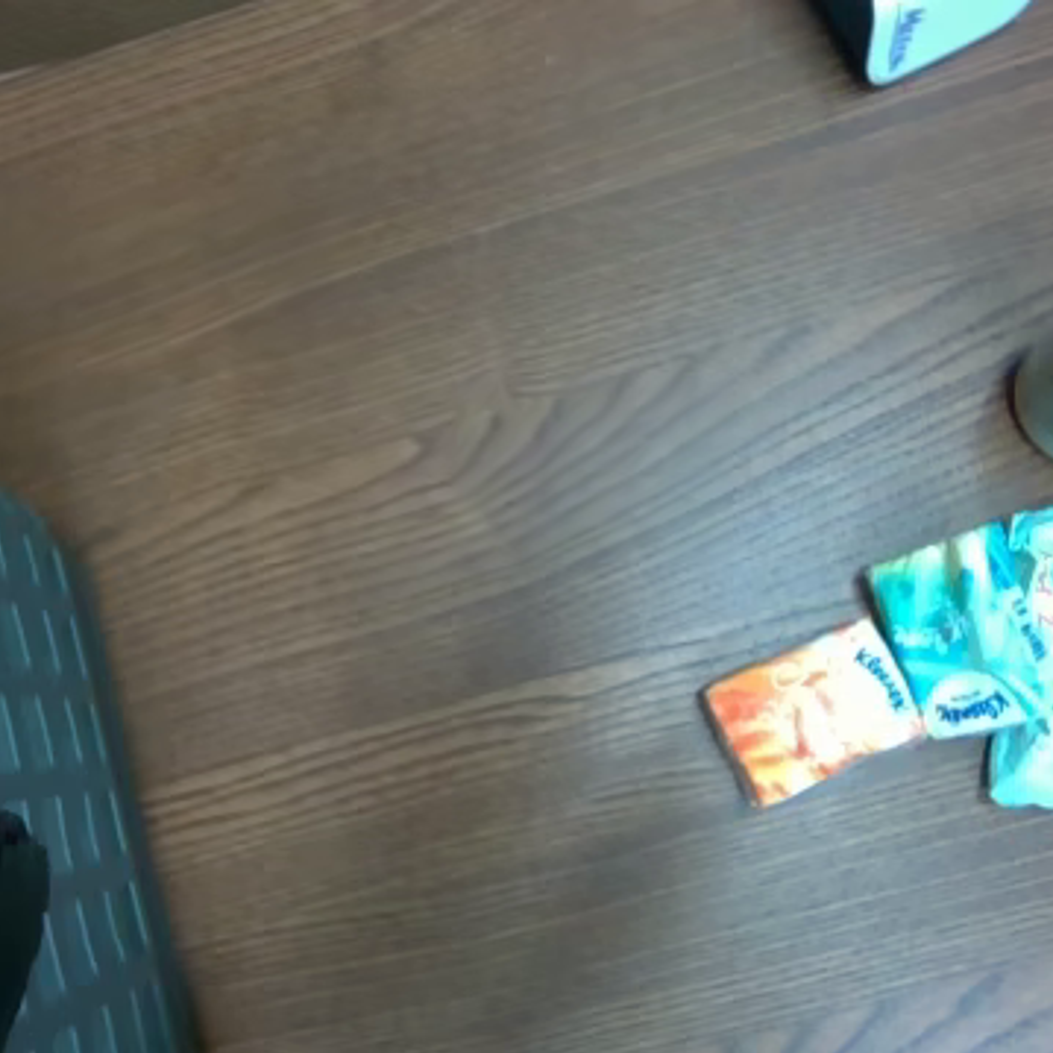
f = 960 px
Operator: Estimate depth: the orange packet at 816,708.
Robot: About 37.4 centimeters.
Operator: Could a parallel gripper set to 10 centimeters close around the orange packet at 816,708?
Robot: yes
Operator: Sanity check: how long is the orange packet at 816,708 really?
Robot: It's 7.5 centimeters long.
